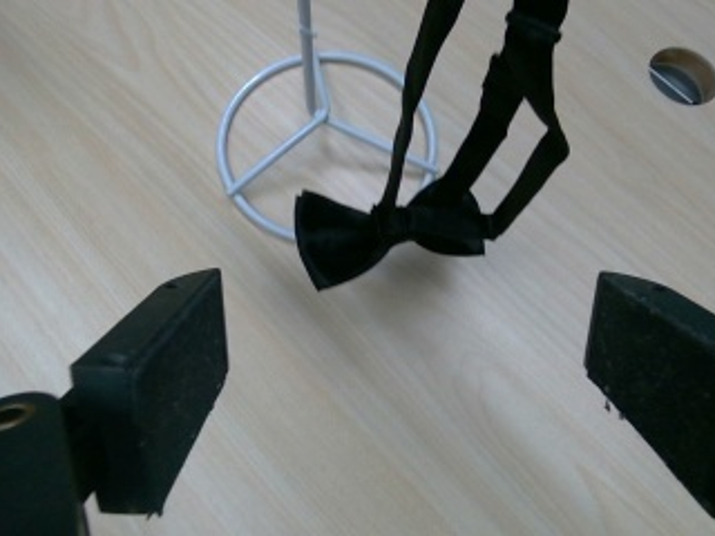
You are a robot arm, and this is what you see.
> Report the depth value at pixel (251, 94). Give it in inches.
12.4
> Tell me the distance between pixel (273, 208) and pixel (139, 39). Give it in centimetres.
15.7
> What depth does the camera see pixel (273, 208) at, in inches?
11.4
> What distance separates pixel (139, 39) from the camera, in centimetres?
32.6
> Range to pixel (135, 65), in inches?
12.5
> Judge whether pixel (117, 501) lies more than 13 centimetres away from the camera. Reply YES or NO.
NO
